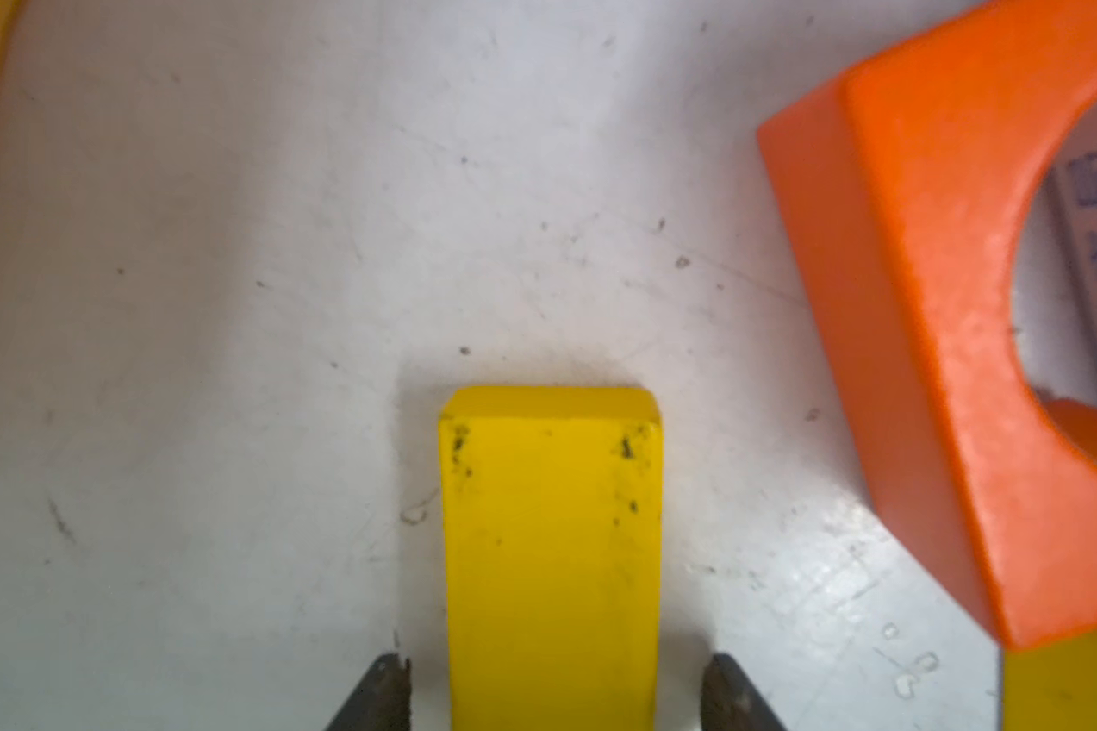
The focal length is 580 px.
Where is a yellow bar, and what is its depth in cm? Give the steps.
Pixel: (551, 459)
Edge pixels: (448, 627), (657, 627)
Size in the image = 657 − 448 = 209 px
Real size ≈ 2.8 cm
Distance = focal length × real size ÷ size in the image = 580 × 2.8 ÷ 209 = 7.8 cm
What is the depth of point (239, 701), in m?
0.10
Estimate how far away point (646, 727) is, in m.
0.08
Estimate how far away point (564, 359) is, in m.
0.09
